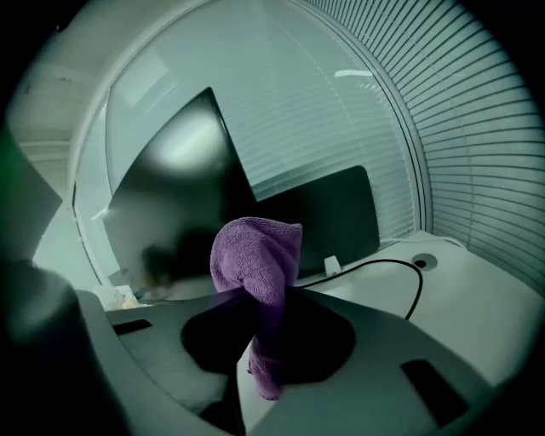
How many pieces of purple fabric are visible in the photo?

One piece

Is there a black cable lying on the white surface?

Yes, there is.

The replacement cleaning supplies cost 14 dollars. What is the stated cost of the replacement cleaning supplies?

The stated cost is 14 dollars.

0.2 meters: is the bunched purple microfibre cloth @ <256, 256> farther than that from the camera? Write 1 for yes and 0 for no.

0

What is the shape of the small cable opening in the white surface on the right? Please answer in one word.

Round

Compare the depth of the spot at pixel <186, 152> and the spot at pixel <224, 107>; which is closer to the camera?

That's the spot at pixel <186, 152>.

